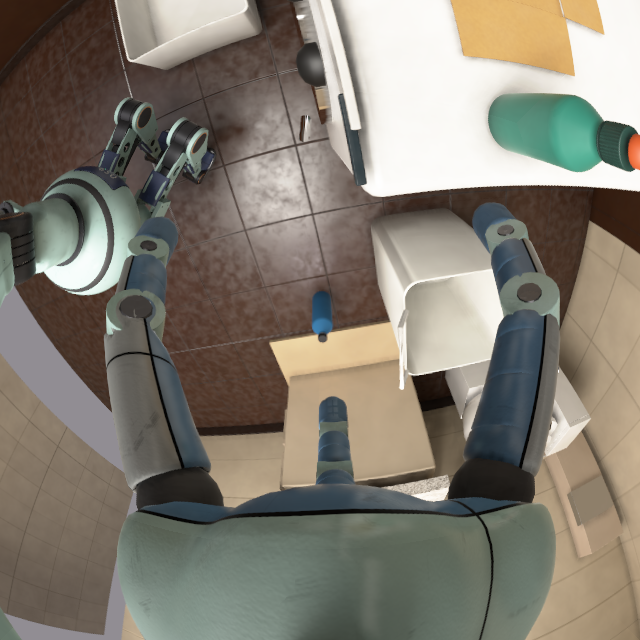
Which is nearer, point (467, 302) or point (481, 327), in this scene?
point (481, 327)

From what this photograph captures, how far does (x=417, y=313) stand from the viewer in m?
1.196

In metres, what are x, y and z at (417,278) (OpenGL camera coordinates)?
(0.257, 0.109, -0.734)

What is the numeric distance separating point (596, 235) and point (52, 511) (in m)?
5.353

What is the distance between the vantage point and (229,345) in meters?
1.600

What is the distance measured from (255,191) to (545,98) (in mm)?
1095

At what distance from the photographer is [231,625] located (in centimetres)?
1.7

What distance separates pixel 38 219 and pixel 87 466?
3.945 meters

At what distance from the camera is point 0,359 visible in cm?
171.0

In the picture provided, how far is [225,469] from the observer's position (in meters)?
1.843

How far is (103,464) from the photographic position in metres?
2.864

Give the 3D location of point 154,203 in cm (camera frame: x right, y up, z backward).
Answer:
(-47.1, 33.2, -69.2)

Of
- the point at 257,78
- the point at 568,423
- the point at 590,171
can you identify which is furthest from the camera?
the point at 568,423

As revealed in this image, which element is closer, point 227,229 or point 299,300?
point 227,229

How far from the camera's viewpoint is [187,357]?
1663 mm

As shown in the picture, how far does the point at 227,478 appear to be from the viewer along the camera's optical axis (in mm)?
1782

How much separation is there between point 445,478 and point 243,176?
1477 mm

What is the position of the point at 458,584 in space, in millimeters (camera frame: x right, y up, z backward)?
(15, -30, -20)

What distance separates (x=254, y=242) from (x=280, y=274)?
195 millimetres

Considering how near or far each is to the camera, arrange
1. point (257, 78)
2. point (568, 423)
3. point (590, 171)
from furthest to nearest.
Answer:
point (568, 423) > point (257, 78) > point (590, 171)

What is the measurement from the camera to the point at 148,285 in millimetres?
77

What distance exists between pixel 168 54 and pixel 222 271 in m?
0.981

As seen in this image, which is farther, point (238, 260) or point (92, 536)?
point (92, 536)
